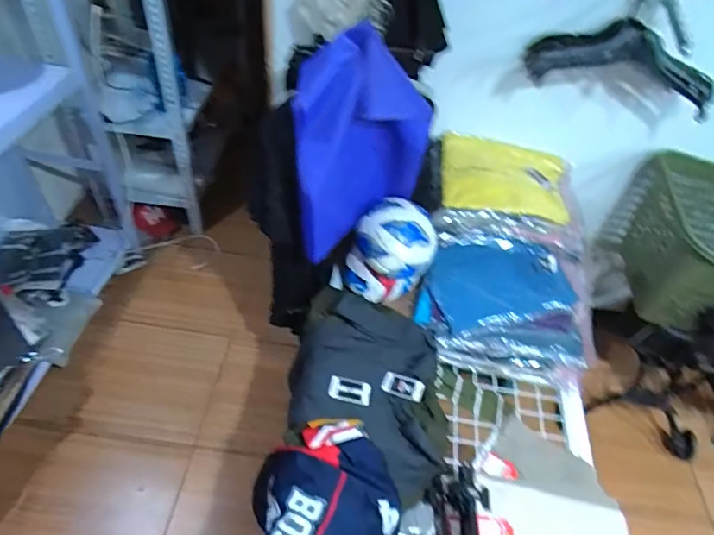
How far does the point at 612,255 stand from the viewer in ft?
5.599

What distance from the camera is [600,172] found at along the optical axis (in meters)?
1.444

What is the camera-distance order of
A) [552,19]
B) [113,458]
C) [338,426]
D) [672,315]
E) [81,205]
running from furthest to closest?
[81,205], [113,458], [672,315], [552,19], [338,426]

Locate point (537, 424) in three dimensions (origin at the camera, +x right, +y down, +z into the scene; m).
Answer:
(0.417, 0.365, 1.108)

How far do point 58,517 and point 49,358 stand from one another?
43.9 cm

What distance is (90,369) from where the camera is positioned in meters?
1.569

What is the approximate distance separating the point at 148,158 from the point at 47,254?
504 mm

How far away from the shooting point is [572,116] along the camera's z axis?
1.317 metres

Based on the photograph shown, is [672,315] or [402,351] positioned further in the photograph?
[672,315]

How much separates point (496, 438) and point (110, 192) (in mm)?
1719

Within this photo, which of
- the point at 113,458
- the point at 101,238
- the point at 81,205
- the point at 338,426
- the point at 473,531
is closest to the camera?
the point at 473,531

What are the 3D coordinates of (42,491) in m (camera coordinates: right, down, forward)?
(-0.873, 0.622, 1.329)

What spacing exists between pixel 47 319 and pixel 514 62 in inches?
57.88

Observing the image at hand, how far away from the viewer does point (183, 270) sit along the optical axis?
1917 mm

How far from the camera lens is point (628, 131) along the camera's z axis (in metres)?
1.329

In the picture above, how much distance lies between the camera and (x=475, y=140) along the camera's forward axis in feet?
4.541

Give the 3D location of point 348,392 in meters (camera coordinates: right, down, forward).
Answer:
(-0.020, 0.283, 1.087)

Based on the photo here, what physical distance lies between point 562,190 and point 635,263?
31.8 centimetres

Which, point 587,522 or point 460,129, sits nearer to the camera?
point 587,522

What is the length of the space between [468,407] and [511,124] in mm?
787

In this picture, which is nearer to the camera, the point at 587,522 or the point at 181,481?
the point at 587,522

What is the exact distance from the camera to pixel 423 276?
1226 mm

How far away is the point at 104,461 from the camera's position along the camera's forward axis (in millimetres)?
1406
